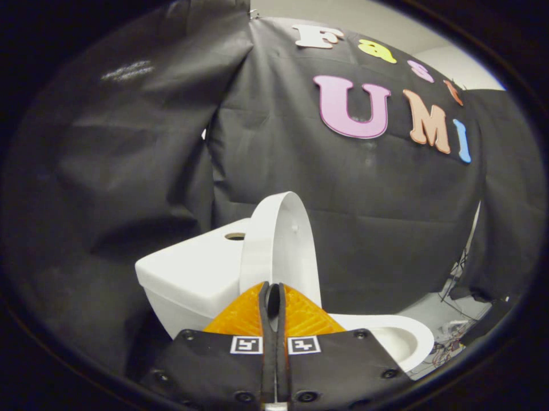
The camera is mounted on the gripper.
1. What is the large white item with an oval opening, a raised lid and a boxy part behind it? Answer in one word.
Toilet
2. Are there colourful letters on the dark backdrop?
Yes, there are colourful letters near the top of the backdrop.
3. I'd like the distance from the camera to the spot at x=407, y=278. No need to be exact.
roughly 679 mm
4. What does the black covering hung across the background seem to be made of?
It seems to be made of fabric or a similar thin sheet material.
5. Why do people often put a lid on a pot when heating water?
A lid keeps the heat in, so the water boils sooner.
